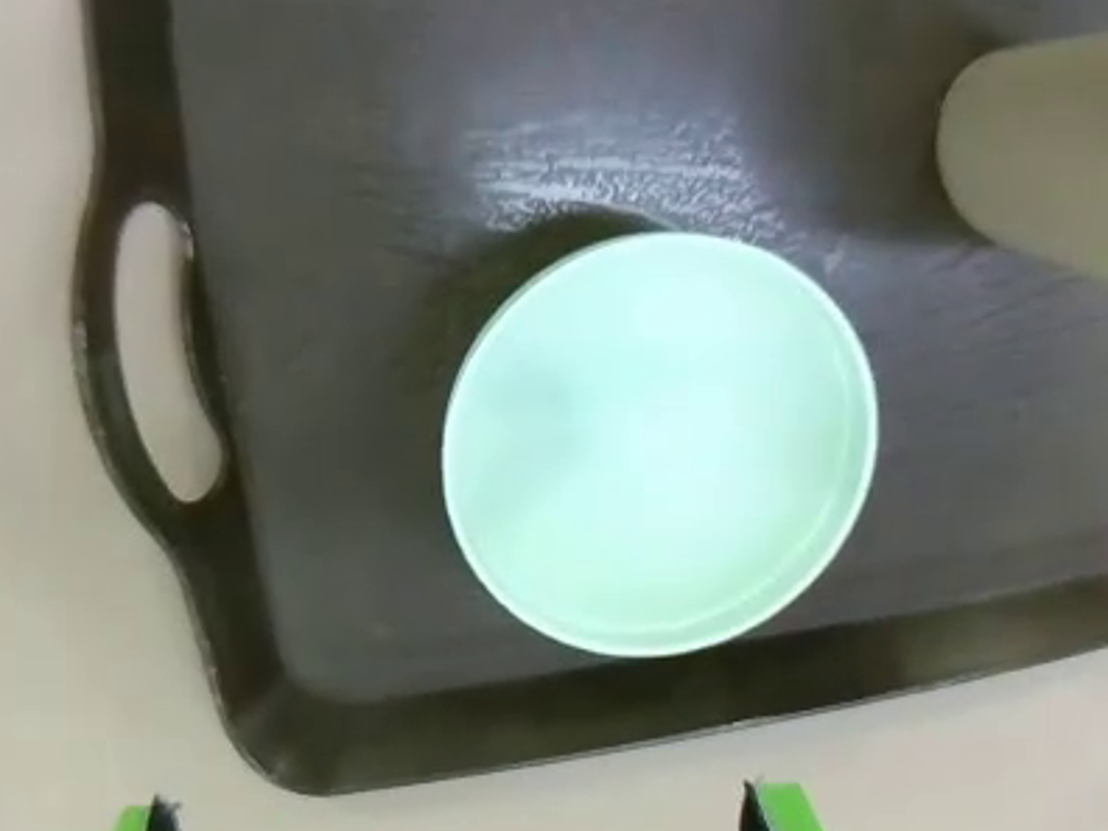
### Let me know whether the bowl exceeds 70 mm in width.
yes

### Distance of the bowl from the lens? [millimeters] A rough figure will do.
280 mm

